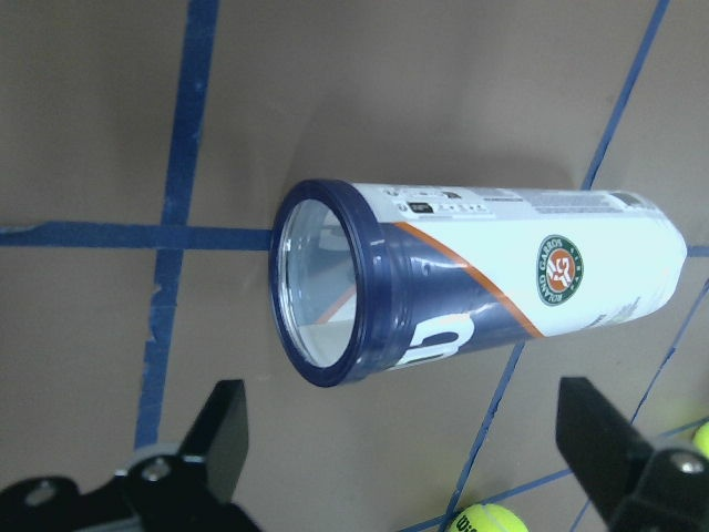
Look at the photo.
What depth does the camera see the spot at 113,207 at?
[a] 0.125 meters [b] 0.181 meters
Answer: b
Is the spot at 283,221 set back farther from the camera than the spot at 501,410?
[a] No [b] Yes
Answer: a
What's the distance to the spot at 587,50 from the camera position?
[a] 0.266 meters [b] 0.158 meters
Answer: a
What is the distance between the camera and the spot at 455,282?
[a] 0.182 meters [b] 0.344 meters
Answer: a
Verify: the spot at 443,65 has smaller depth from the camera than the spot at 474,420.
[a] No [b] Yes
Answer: b
